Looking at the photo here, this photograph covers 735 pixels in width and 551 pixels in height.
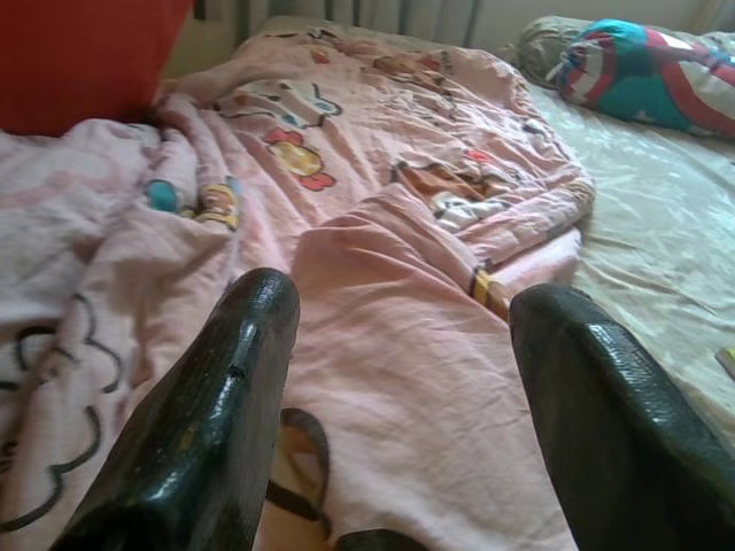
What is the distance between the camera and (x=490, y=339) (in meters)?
0.300

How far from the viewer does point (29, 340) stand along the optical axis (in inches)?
9.59

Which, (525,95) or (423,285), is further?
(525,95)

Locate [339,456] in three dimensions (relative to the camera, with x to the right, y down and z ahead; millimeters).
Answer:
(-15, 88, 230)

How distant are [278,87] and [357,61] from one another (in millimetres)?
324

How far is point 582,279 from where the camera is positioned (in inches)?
20.65

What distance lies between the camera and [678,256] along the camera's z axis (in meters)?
0.619

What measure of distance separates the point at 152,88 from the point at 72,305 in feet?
1.543

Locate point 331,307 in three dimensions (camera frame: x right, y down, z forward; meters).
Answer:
(-0.026, 0.020, 0.316)

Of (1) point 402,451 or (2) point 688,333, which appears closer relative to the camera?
(1) point 402,451

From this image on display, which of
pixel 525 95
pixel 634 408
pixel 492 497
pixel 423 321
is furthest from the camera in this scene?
pixel 525 95

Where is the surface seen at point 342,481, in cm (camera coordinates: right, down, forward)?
(-1.3, 9.7, 22.1)

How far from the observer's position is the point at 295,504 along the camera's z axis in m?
0.242

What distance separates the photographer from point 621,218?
0.680m

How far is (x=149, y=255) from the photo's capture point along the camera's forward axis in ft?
0.975

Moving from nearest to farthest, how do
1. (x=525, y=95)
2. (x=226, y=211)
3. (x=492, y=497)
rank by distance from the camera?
(x=492, y=497) → (x=226, y=211) → (x=525, y=95)

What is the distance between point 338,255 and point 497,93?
2.594 ft

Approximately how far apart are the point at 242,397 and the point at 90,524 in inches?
0.83

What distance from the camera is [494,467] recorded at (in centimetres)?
24.3

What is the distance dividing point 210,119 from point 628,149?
0.808 metres

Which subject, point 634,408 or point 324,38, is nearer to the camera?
point 634,408

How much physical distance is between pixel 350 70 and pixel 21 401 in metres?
0.861

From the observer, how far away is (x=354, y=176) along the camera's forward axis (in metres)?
0.575
